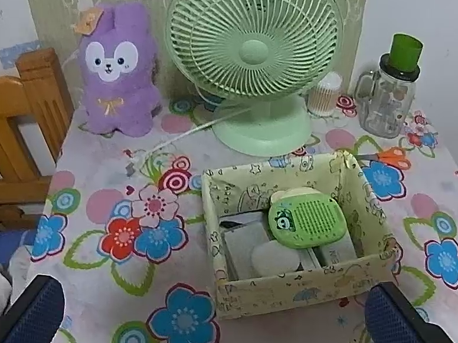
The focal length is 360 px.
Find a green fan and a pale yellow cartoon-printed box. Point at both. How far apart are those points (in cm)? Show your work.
Green fan: pixel (252, 23), depth ≈ 37.0 cm
Pale yellow cartoon-printed box: pixel (232, 190), depth ≈ 45.0 cm
Difference in the image plane ≈ 18.7 cm
Depth difference = 45.0 − 37.0 = 8.0 cm
Straight-line distance = √(difference in the image plane² + depth difference²) = √(18.7² + 8.0²) = 20.3 cm
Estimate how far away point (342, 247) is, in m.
0.414
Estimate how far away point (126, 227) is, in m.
0.493
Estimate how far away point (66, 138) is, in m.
0.625
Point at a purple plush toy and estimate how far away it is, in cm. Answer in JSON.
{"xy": [118, 55], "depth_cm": 53.9}
